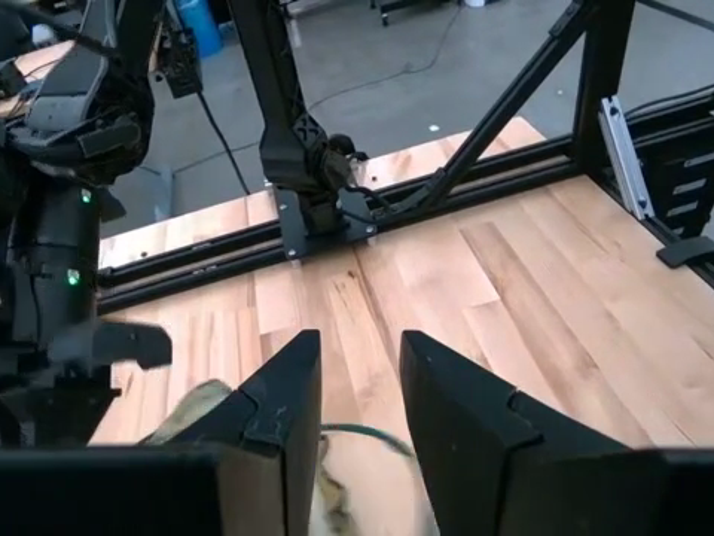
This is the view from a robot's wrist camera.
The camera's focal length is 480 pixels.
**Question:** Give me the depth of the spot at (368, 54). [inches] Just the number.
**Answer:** 130.9

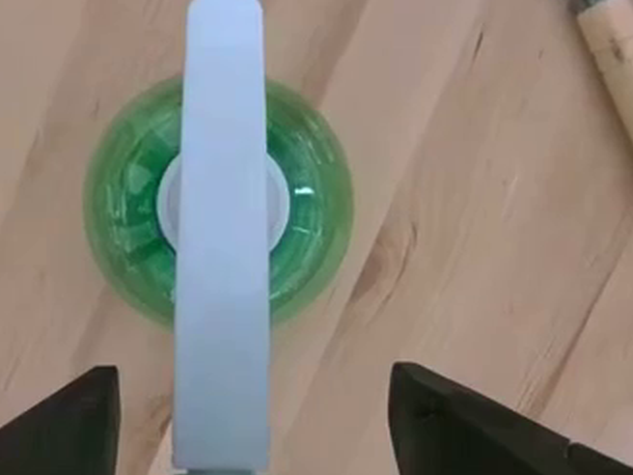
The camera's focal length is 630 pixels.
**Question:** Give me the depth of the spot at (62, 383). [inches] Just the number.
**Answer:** 9.3

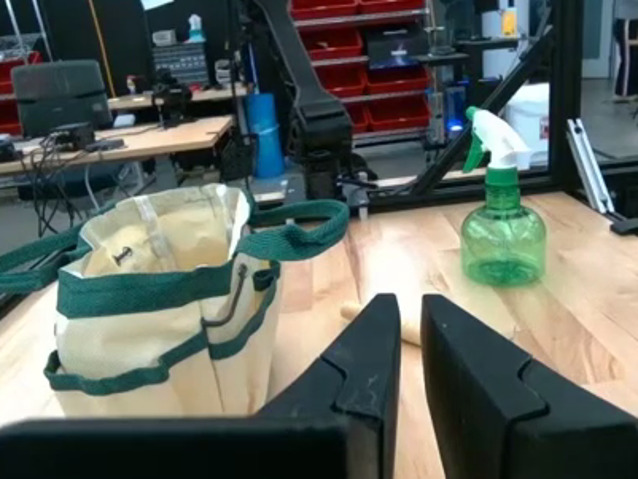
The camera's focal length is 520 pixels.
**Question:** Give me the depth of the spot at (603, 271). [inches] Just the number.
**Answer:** 19.7

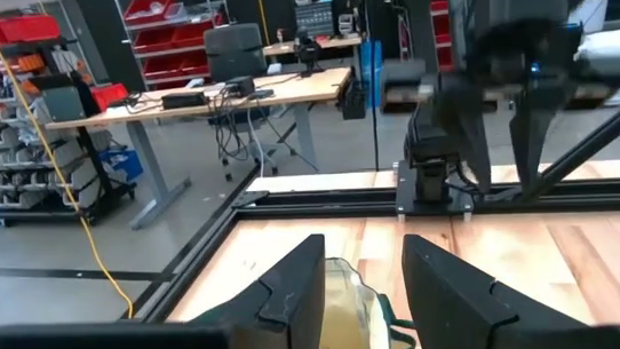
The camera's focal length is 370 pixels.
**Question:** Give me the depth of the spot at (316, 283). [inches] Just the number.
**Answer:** 3.3

